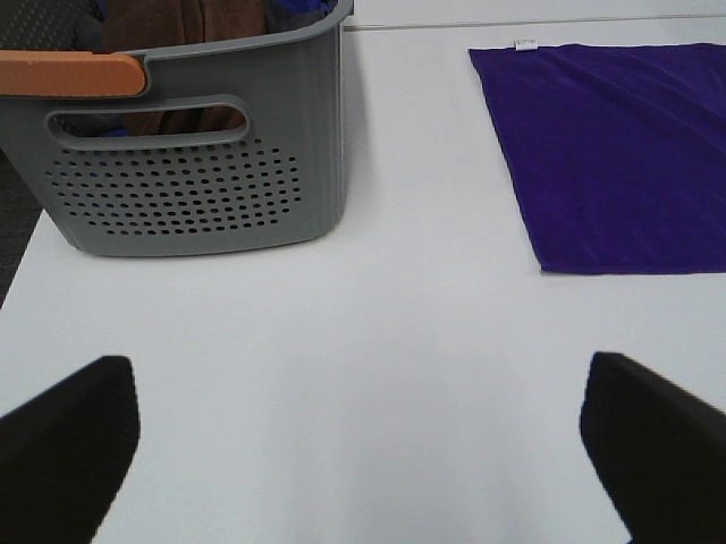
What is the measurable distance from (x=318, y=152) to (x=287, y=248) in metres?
0.104

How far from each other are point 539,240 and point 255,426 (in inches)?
10.43

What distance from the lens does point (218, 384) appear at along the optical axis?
38.7 centimetres

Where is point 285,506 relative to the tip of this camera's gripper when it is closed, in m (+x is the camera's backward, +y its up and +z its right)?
(-0.215, -0.123, -0.045)

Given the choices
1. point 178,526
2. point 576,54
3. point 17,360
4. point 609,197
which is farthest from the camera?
point 576,54

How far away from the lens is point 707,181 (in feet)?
1.631

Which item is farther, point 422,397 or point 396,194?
point 396,194

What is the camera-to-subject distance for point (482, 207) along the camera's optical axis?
1.605ft

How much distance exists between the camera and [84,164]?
14.54 inches

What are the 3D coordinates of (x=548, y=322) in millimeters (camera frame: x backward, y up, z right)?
(-414, -56, 138)

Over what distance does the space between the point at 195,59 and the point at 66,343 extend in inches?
9.28

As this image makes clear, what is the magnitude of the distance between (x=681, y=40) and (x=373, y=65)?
354 mm

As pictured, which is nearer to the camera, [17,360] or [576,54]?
[17,360]

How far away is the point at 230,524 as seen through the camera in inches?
13.00

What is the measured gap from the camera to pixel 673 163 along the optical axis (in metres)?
0.514

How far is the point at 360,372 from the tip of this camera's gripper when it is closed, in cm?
27.6

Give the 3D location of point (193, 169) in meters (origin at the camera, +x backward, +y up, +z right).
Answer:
(-0.379, 0.053, -0.113)

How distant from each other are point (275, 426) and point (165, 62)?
0.759ft

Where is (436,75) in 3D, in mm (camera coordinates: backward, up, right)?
(-617, 189, 83)

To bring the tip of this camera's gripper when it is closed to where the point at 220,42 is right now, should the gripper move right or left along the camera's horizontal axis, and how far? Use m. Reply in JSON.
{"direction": "left", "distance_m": 0.076}

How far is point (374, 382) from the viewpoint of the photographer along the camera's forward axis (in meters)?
0.385

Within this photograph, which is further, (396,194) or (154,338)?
(396,194)

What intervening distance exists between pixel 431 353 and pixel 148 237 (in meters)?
0.232

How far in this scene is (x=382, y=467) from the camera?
349 mm

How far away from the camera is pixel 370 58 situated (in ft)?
2.099

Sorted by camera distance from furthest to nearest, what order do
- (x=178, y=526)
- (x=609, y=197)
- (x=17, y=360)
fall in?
(x=609, y=197) > (x=17, y=360) > (x=178, y=526)

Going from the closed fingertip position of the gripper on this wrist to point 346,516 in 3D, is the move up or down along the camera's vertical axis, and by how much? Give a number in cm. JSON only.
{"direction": "down", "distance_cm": 12.7}
